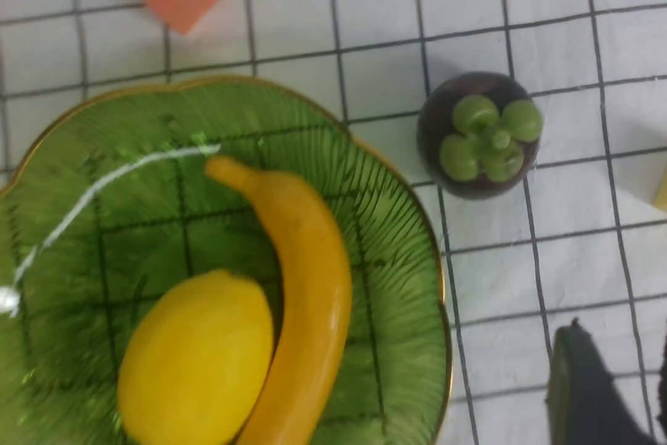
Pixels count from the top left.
[INFO] the mangosteen - width: 5.8 cm
[INFO] closer to viewer the mangosteen vs the plate: The mangosteen
